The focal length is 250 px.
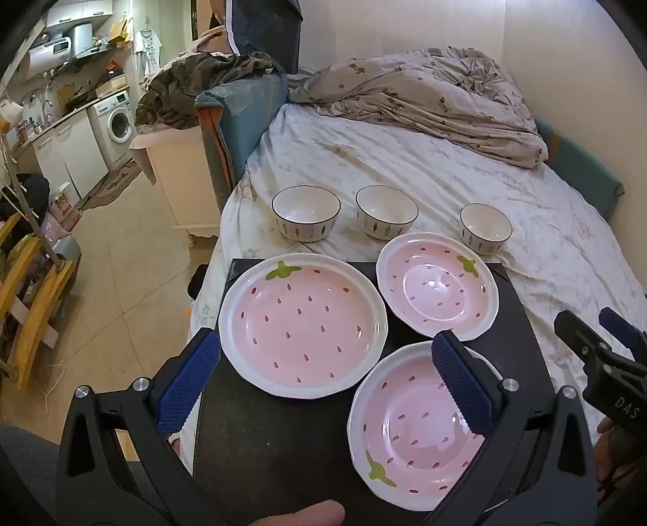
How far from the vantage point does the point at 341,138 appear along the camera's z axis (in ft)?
2.45

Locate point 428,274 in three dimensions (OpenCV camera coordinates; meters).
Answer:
(0.161, 0.023, 0.367)

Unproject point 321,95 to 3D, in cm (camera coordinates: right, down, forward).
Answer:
(-2.0, -79.3, 101.7)

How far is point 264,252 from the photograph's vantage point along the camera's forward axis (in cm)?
38.9

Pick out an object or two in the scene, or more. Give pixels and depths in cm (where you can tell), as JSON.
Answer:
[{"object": "washing machine", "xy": [116, 120]}, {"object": "pale cabinet", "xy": [181, 173], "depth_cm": 72.6}, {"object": "wooden rack", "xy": [32, 307]}, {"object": "crumpled duvet", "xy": [424, 94], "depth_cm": 83.2}, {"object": "black mat", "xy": [282, 445], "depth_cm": 20.4}]

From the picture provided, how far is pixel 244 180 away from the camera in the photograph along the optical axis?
0.51 meters

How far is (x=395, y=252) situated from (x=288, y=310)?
183mm

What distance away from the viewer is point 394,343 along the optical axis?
0.963 ft

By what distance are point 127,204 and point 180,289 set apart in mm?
1053

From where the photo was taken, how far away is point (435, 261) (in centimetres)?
38.4

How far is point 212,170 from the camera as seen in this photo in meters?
0.51

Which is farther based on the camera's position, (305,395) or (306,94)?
(306,94)

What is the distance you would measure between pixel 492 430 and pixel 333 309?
0.913ft

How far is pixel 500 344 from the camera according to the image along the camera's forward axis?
28.4 cm

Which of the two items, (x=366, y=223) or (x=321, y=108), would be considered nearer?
(x=366, y=223)

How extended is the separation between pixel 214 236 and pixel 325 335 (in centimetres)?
94.2

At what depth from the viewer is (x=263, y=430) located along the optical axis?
0.21m

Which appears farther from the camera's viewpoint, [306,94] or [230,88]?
[306,94]
